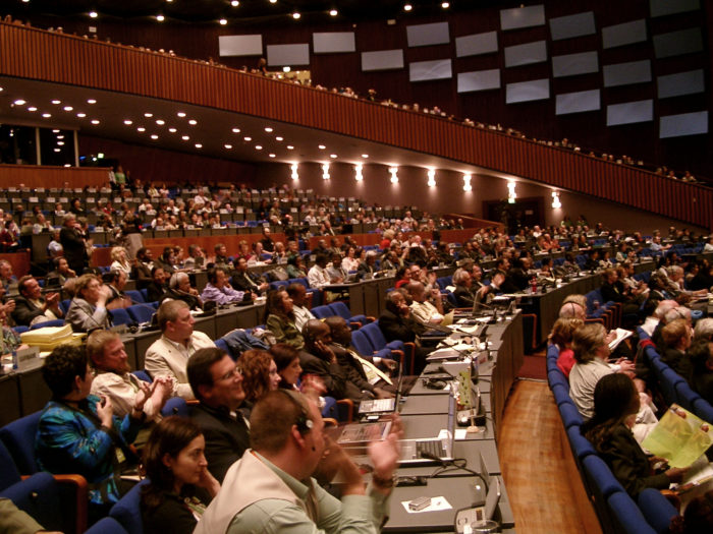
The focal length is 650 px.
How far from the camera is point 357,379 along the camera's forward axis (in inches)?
175

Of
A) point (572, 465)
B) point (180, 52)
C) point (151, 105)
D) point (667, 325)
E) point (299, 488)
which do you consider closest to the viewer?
point (299, 488)

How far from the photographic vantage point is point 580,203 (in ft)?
65.6

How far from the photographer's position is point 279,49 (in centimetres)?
2212

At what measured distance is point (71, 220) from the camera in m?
8.95

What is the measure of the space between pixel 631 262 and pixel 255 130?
11.4 meters

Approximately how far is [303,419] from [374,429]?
132 cm

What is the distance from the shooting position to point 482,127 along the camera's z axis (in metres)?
19.5

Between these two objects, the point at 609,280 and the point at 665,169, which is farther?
the point at 665,169

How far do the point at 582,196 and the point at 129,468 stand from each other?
18.9 m

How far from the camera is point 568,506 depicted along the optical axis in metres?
4.05

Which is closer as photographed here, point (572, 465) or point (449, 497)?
point (449, 497)

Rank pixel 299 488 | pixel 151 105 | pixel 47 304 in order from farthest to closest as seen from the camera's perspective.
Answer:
pixel 151 105
pixel 47 304
pixel 299 488

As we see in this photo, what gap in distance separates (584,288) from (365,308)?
3.90 meters

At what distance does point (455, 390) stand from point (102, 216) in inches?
430

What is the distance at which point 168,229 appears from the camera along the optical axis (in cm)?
1315

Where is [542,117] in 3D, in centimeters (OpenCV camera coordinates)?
(606, -488, 2125)

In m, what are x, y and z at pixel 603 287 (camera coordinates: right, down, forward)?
(3.56, 0.29, 9.41)

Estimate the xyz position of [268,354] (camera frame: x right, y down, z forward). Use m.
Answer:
(-0.41, 0.41, 3.03)

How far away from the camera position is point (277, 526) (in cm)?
134

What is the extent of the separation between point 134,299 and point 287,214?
979 cm

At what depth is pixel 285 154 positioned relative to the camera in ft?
74.6

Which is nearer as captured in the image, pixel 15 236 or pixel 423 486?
pixel 423 486
